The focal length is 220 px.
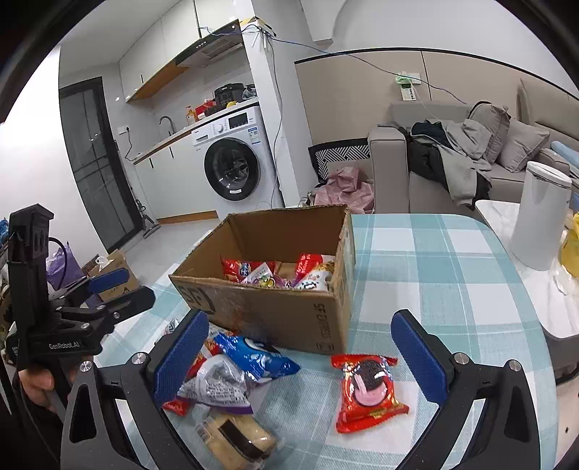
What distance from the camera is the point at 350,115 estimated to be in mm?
1554

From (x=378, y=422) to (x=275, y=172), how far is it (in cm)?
156.0

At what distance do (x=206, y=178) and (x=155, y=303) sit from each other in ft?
5.41

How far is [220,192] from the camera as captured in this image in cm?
164.9

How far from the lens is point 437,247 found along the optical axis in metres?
0.33

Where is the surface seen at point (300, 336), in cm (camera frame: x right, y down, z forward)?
(0.0, 8.5, 21.0)

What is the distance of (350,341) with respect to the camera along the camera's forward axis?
0.772 ft

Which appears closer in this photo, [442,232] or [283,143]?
[442,232]

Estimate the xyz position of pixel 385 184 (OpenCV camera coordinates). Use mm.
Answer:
(452, -349, 1080)

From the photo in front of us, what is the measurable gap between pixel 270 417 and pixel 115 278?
0.24 metres

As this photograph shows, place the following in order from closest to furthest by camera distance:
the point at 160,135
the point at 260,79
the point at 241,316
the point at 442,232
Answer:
the point at 241,316 < the point at 442,232 < the point at 260,79 < the point at 160,135

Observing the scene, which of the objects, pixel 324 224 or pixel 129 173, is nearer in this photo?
pixel 324 224

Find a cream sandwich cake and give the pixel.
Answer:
(235, 439)

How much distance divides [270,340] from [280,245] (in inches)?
6.29

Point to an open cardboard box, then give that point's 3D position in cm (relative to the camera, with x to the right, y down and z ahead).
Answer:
[290, 315], at (-0.9, 5.7, 19.0)

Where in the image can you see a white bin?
(539, 217)

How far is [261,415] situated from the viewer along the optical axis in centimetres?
17.6

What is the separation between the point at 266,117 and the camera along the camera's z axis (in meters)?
1.27

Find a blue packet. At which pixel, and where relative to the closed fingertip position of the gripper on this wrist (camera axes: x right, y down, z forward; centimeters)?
[253, 356], offset (-4.4, 6.1, 5.5)

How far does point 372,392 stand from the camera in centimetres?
15.5

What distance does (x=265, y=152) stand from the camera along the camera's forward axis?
1403 millimetres

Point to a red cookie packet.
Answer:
[366,392]
